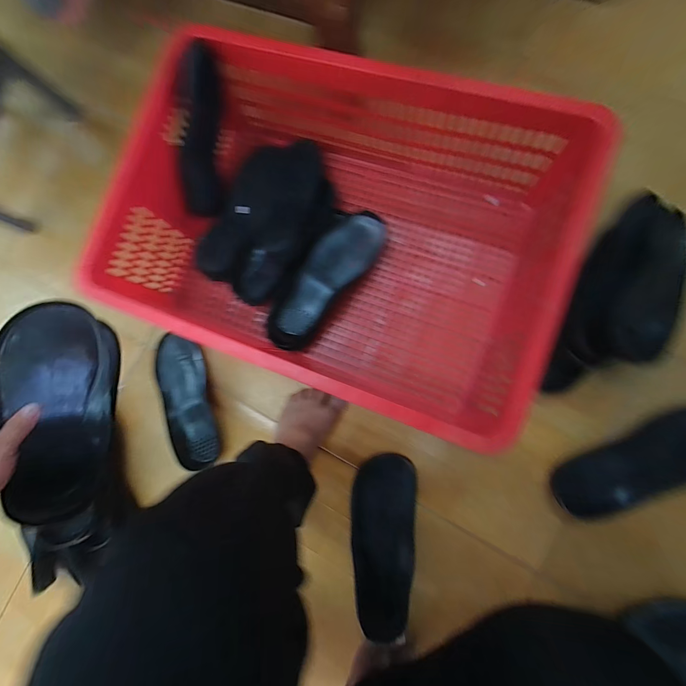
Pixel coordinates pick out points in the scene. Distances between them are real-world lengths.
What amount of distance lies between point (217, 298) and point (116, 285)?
16.0 cm

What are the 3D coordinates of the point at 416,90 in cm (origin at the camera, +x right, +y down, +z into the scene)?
(9.8, -33.8, 40.8)

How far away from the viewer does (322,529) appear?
520 mm

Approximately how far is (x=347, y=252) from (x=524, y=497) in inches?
19.31

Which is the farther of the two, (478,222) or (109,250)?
(478,222)

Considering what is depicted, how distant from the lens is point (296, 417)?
1.738 feet

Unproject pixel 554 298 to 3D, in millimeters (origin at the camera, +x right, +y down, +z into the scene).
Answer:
(232, -49, 335)

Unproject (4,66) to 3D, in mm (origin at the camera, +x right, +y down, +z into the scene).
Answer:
(-606, -495, 546)

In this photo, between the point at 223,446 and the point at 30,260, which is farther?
the point at 30,260

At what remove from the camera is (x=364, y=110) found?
47.0 cm

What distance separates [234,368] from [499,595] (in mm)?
574

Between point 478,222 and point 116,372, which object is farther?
point 478,222

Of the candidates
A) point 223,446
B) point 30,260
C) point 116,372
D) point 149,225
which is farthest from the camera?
point 30,260

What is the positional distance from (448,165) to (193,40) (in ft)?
1.330

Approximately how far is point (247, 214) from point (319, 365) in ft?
1.010

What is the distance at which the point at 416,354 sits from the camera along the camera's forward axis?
52.3 centimetres

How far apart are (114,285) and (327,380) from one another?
1.391ft

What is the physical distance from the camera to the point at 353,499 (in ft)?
1.682

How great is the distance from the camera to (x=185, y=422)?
0.573 metres

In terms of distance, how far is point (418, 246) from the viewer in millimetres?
538

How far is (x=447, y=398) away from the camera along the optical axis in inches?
19.85

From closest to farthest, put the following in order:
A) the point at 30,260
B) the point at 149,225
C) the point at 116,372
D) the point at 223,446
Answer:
the point at 116,372, the point at 149,225, the point at 223,446, the point at 30,260

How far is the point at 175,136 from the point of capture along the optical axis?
0.473 metres
